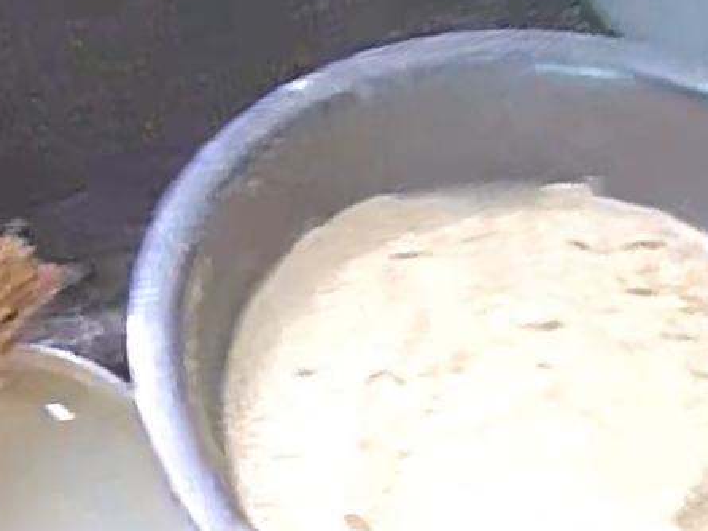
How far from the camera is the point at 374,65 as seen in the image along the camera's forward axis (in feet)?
2.94

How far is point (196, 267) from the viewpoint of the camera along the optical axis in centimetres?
74.8

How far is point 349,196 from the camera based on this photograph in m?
0.92

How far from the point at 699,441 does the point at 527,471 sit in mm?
122

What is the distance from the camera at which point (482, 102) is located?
92.5 centimetres

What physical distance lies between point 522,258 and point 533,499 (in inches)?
7.36

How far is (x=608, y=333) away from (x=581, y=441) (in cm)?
8.9

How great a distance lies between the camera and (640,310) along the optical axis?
0.89 metres

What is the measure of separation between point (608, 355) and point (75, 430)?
14.70 inches

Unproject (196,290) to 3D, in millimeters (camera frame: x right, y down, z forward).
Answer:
(-98, 15, 743)

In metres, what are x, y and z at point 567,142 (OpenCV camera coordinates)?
(0.164, -0.097, 0.970)

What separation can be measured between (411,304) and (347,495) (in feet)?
0.50

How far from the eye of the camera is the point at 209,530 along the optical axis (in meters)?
0.63

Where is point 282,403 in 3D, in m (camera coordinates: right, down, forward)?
(-0.049, 0.093, 0.813)

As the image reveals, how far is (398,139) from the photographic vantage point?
91.9 centimetres

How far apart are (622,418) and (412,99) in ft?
0.89

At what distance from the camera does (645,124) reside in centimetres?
96.9

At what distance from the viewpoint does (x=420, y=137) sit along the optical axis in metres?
0.93
